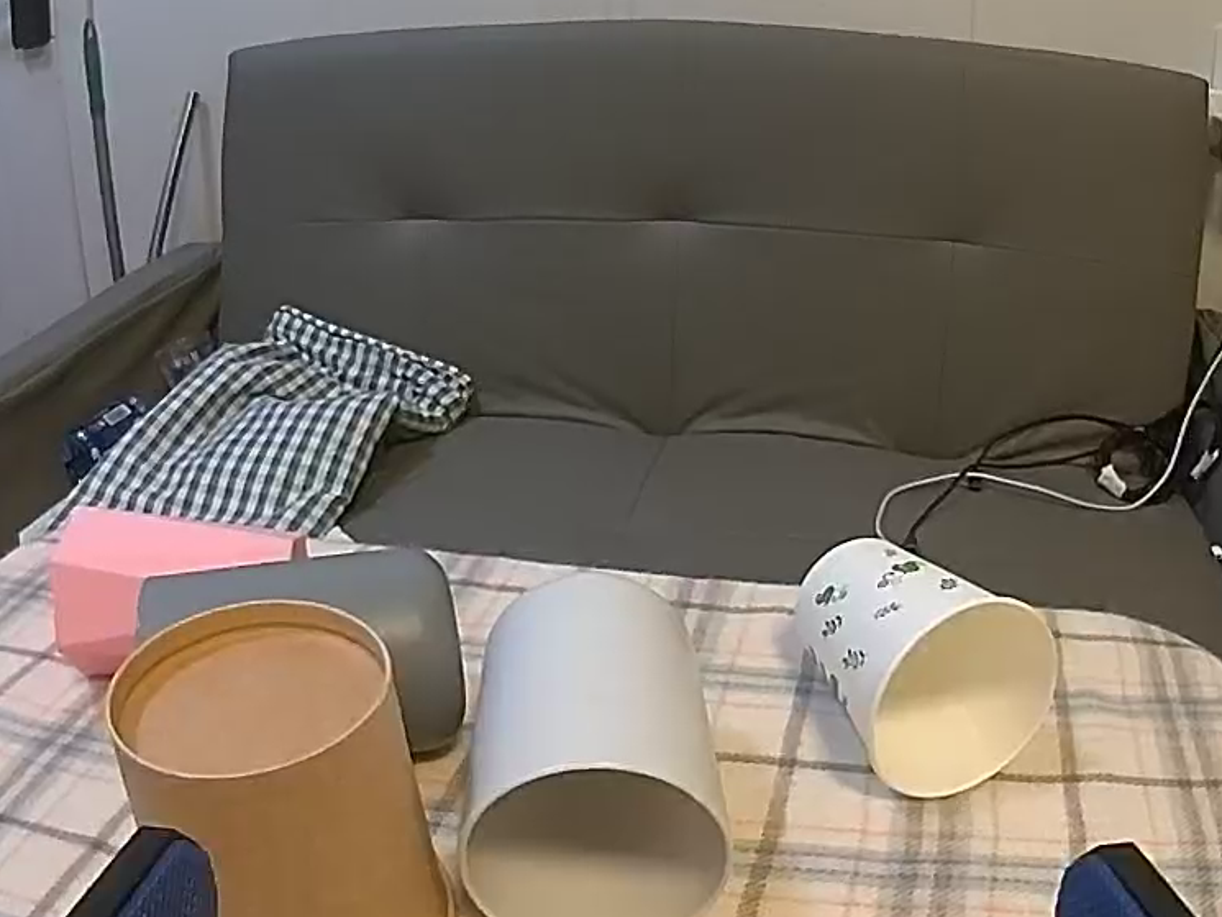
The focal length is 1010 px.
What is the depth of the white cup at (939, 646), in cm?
32.3
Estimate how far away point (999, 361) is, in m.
1.02
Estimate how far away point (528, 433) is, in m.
1.09
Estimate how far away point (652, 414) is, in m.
1.11
